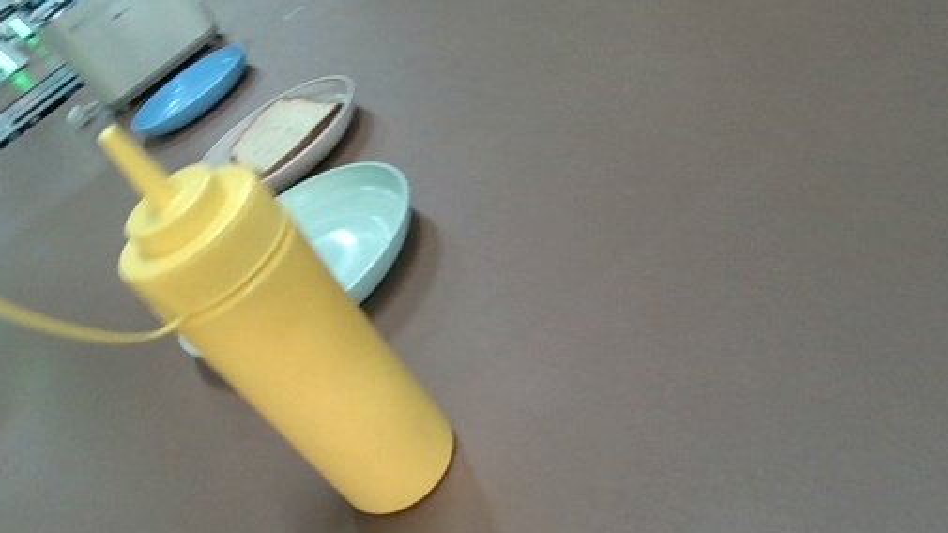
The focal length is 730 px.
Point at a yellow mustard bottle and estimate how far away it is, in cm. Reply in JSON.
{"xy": [218, 256], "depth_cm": 24.6}
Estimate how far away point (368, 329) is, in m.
0.310
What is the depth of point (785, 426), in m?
0.277
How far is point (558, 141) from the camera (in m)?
0.496
